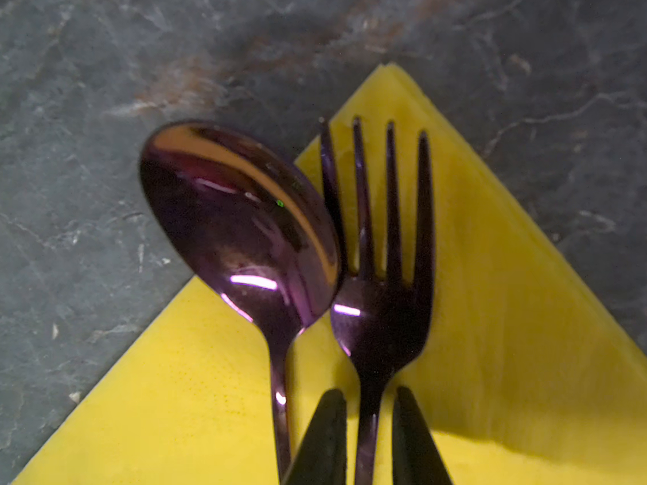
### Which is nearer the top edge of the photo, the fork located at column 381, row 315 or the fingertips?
the fork located at column 381, row 315

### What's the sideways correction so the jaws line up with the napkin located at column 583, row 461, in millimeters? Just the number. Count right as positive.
50

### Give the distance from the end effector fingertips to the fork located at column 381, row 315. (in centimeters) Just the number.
2.8

